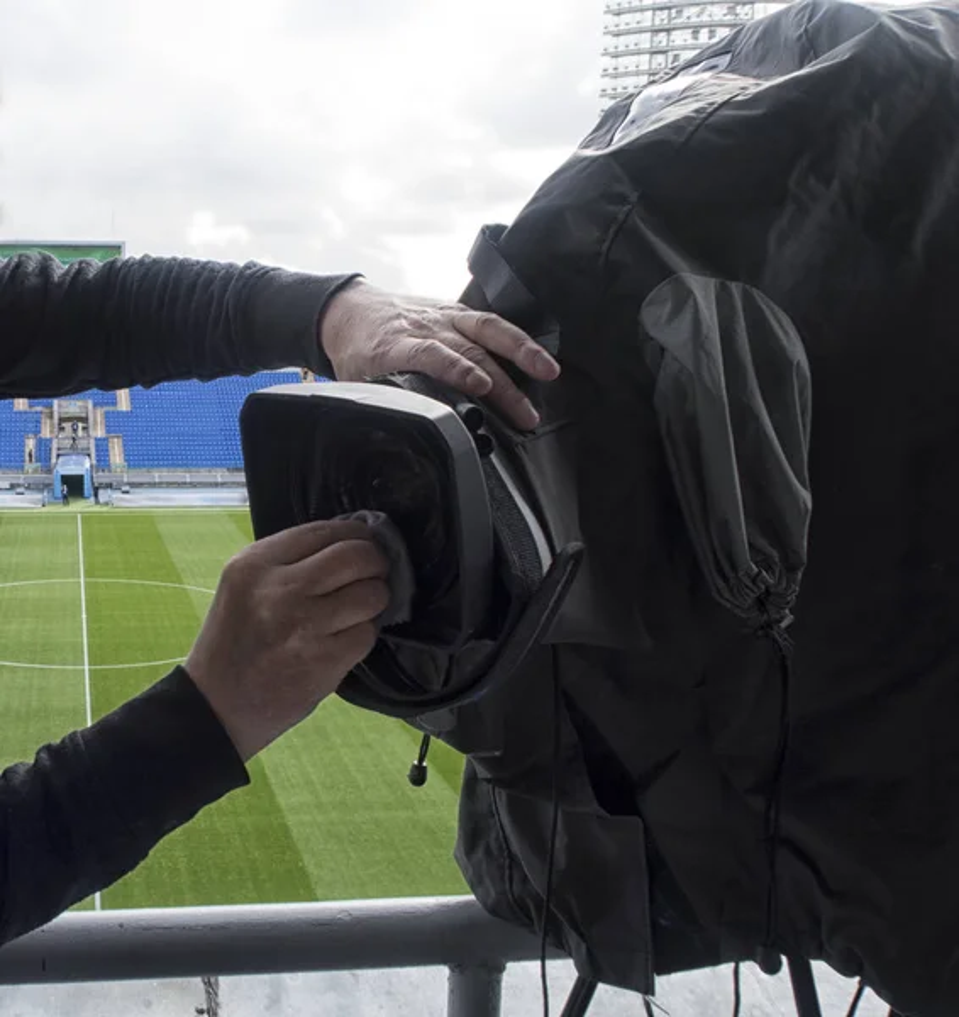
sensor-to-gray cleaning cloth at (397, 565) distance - 1.22 metres
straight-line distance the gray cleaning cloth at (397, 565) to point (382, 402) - 0.13 metres
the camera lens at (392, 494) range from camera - 1.25 metres
